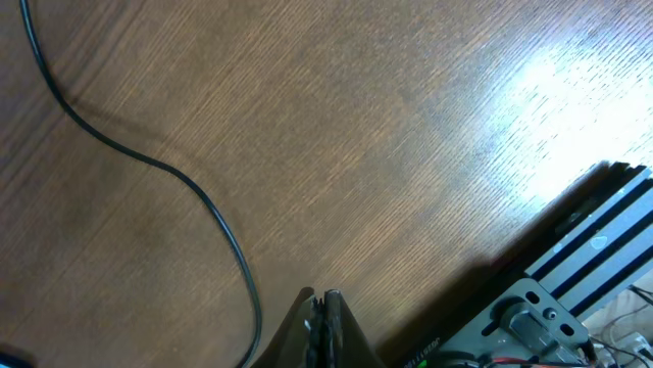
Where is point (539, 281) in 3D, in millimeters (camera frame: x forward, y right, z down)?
(228, 150, 69)

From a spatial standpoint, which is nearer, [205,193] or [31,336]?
[205,193]

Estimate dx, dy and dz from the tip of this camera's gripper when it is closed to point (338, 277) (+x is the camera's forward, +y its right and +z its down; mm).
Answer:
(167, 12, 40)

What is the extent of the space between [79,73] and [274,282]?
0.22 m

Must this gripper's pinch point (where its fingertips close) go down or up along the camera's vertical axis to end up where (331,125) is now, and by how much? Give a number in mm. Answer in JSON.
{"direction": "up", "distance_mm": 76}

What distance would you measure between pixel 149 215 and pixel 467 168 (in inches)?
9.70

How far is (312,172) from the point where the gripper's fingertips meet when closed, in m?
0.16

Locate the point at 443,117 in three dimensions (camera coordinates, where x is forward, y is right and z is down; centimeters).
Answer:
(23.4, 8.4, -4.6)

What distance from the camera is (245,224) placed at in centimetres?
25.8

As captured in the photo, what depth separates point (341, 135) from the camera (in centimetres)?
24.0

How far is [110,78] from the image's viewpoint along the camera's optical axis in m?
0.24

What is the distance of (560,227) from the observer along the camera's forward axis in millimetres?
234

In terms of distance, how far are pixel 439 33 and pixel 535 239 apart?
0.17m

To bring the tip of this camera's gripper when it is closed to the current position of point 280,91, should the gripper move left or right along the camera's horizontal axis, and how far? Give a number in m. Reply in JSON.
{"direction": "left", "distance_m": 0.031}

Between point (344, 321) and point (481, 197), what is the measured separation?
0.671 feet

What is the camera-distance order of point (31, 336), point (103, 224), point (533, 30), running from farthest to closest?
point (31, 336) → point (103, 224) → point (533, 30)

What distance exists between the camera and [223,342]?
11.03 inches

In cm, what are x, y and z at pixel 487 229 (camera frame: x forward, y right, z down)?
(24.6, 12.2, 3.5)

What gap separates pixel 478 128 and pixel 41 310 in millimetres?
390

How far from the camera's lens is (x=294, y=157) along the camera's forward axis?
0.25 meters

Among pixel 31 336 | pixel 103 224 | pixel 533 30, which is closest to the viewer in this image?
pixel 533 30

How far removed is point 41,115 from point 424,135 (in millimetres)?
291

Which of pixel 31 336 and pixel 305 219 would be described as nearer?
pixel 305 219

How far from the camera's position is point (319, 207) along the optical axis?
25.2cm

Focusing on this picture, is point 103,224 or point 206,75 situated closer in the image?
point 206,75

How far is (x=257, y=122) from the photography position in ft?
0.80

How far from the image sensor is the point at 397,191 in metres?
0.25
